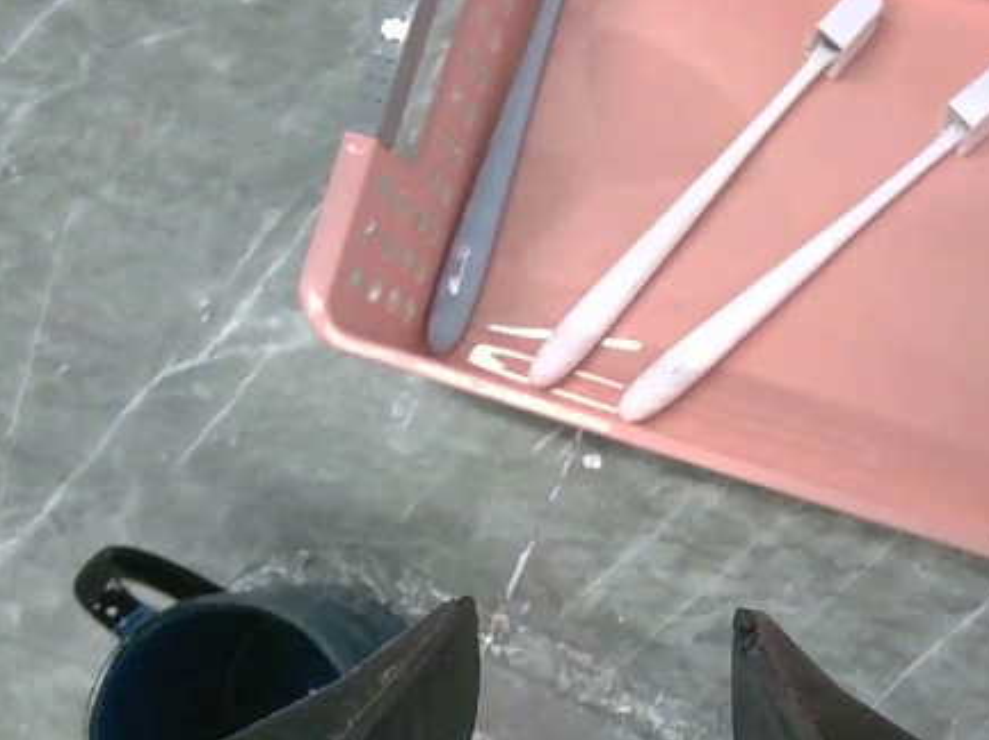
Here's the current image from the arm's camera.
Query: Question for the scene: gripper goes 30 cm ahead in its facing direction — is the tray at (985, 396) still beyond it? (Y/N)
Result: N
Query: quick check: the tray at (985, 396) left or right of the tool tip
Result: right
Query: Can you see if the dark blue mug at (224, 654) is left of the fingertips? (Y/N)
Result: Y
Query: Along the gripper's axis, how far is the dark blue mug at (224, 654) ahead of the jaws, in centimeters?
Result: roughly 10.7 cm
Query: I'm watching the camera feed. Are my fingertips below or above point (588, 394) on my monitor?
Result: below
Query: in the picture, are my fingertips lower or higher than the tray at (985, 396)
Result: lower
